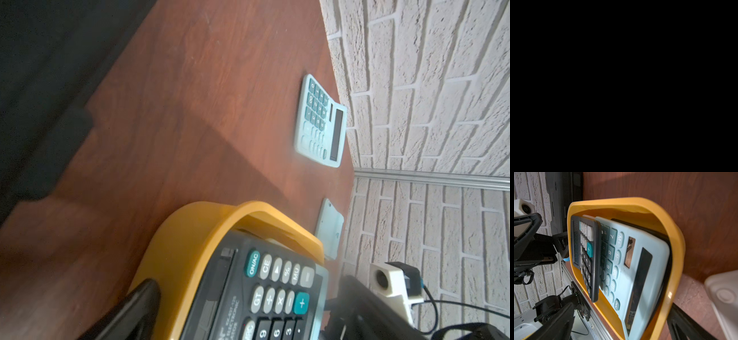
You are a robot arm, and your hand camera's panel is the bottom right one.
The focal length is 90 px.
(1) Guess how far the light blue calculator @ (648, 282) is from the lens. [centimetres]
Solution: 7.7
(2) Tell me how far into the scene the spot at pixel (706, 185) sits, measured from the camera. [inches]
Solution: 3.9
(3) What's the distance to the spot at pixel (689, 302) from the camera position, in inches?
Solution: 5.0
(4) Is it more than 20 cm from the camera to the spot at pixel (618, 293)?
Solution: no
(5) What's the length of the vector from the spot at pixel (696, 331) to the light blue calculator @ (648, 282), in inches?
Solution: 1.7
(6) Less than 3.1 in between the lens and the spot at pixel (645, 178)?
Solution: no
